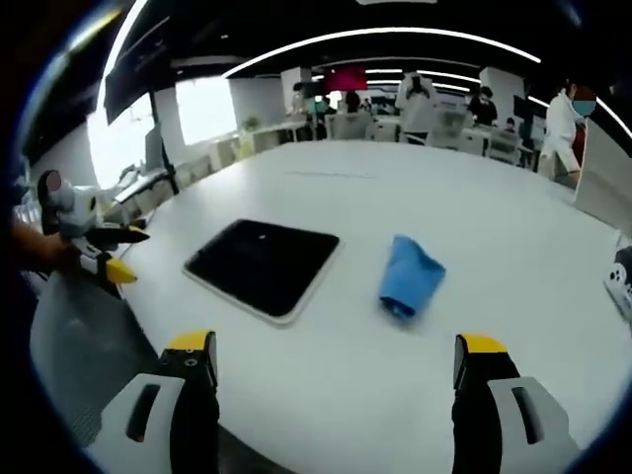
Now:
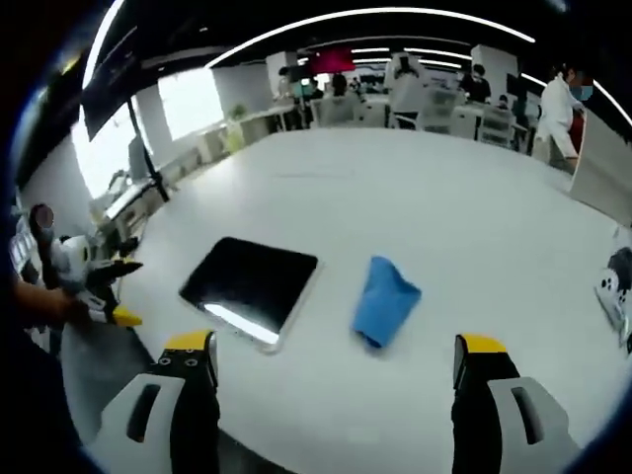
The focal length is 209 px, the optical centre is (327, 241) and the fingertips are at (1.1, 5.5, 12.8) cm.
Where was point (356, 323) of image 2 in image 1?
[383, 290]
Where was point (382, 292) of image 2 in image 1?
[407, 266]
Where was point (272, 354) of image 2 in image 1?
[285, 326]
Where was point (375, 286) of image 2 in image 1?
[400, 261]
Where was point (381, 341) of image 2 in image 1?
[414, 307]
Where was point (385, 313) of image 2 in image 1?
[412, 285]
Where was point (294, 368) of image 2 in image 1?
[308, 343]
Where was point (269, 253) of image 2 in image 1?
[286, 232]
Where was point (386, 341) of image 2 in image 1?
[417, 310]
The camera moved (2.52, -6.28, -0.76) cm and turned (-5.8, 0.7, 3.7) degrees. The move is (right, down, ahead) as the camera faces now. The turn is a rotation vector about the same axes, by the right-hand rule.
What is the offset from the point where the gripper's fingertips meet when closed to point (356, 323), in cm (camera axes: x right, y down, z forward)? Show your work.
In image 1: (383, 290)
Lens distortion: small
Corrected for the turn = (383, 290) rotated by (5.8, -0.7, -3.7) degrees = (382, 264)
Shift in y = 264 - 323 = -59 px
Pixels from centre = 264 - 241 = 23 px
Depth = (focal length * move down - pixels from centre * move ahead) / shift = (209 * (-6.28) - 23 * (-0.76)) / (-59) = (-1312.52 - (-17.48)) / (-59) = -1295.04 / (-59) = 21.9 cm
Right of the camera ~ 3.3 cm
Down from the camera ~ 9.1 cm
Offset = (right, down, depth) - fingertips = (3.3, 9.1, 21.9) - (1.1, 5.5, 12.8) = (2.2, 3.6, 9.1) cm
If I closed now, would that point be between the fingertips? no
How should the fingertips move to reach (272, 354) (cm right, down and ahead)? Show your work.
In image 1: (285, 326)
Lens distortion: too large to triangulate
Depth ~ 22.1 cm
Right of the camera ~ -6.7 cm
Down from the camera ~ 13.6 cm
Offset = (right, down, depth) - fingertips = (-6.7, 13.6, 22.1) - (1.1, 5.5, 12.8) = (-7.8, 8.1, 9.3) cm
If I closed now, would that point be between the fingertips? no
